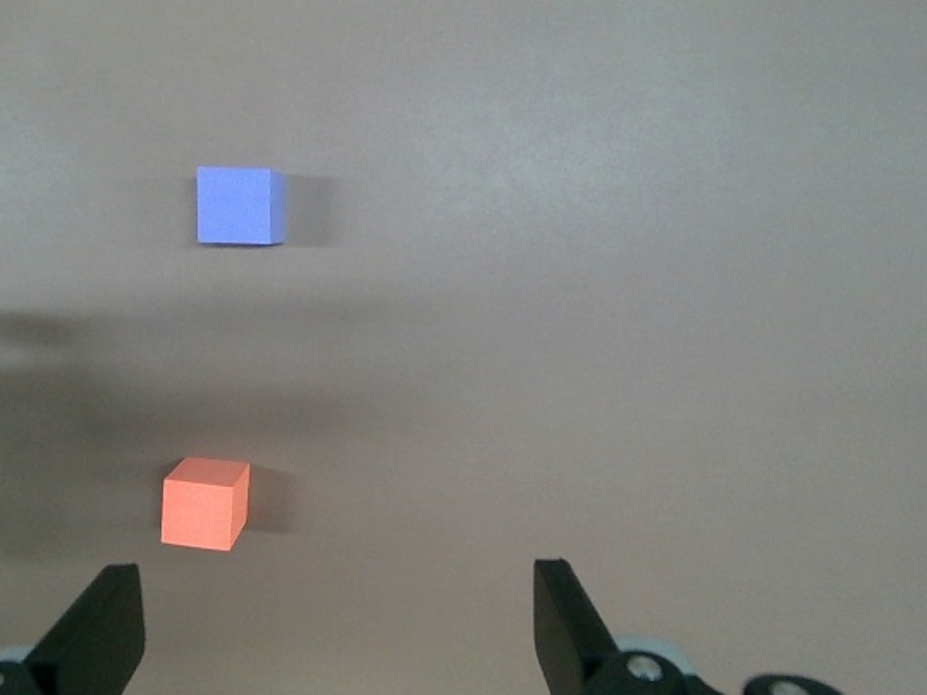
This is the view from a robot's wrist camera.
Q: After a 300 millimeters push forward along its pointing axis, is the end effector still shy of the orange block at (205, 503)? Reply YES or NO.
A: YES
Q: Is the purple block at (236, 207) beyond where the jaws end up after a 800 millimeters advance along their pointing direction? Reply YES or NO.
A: NO
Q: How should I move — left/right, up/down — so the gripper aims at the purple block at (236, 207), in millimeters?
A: left by 102 millimeters and up by 115 millimeters
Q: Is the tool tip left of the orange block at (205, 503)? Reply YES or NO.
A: NO
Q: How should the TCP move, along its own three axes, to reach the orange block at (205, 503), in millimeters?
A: left by 139 millimeters, down by 136 millimeters and forward by 400 millimeters
